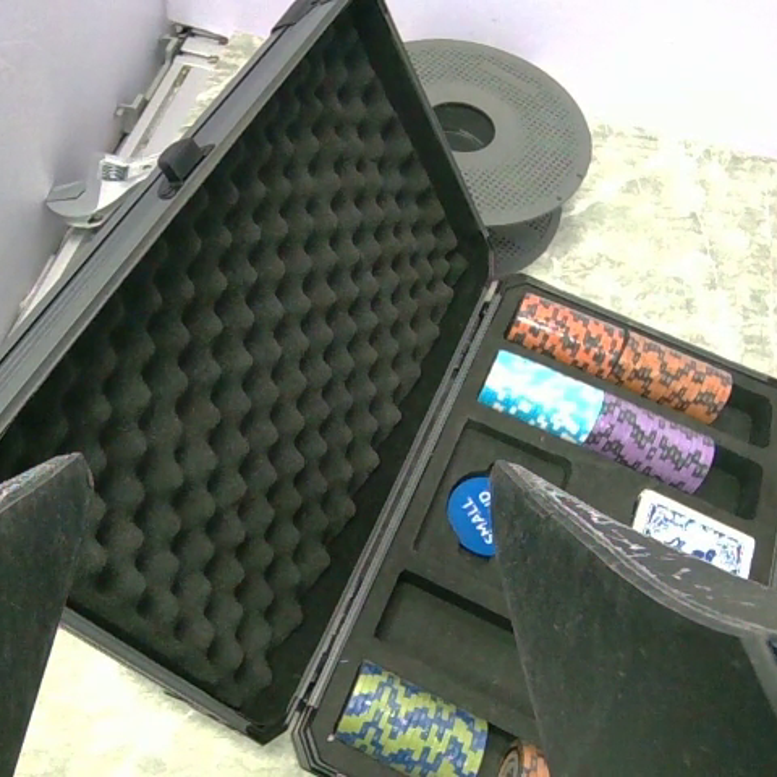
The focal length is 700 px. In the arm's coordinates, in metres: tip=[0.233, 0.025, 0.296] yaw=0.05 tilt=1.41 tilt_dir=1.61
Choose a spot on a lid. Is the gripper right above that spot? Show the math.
Lid: at (229, 363)
Where the gripper would land: (266, 656)
Gap right in the picture: about -0.024 m
Gap up in the picture: about 0.116 m
Picture right, in the arm's axes = (cos(yaw), sin(yaw)) = (cos(0.05), sin(0.05)) = (0.999, 0.050)
Picture up, in the arm's axes = (-sin(yaw), cos(yaw)) = (-0.050, 0.999)
Move = gap right * picture right + gap up * picture up = -0.024 * (0.999, 0.050) + 0.116 * (-0.050, 0.999) = (-0.030, 0.115) m
New position = tip + move = (0.233, 0.025) + (-0.030, 0.115) = (0.203, 0.140) m
Length of the move = sqrt((-0.030)^2 + 0.115^2) = 0.119 m
Lined up (within 0.02 m)? 0.119 >= 0.02, so no
